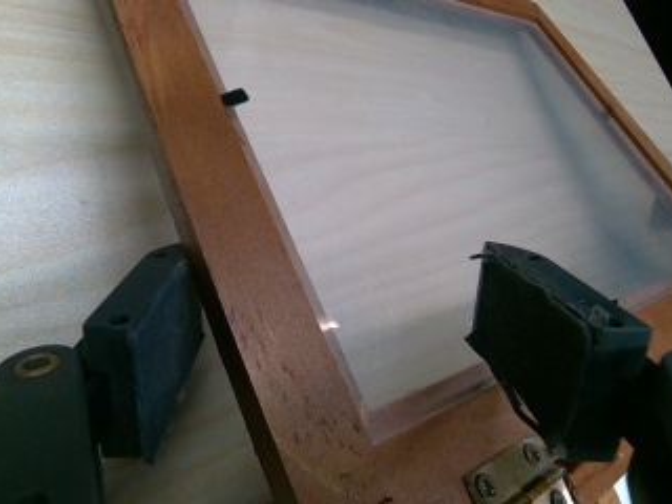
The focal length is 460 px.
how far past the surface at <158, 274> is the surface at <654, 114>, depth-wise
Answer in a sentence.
Taking the surface at <158, 274> as the reference, the surface at <654, 114> is farther away by 12.6 in.
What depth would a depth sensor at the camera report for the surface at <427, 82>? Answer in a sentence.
The scene depth at the surface at <427, 82> is 8.4 in.
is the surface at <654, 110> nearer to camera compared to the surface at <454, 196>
no
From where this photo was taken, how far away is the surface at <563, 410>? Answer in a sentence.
The distance between the lens and the surface at <563, 410> is 2.9 in.
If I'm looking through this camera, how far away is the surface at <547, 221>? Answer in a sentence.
The camera is separated from the surface at <547, 221> by 9.1 in.
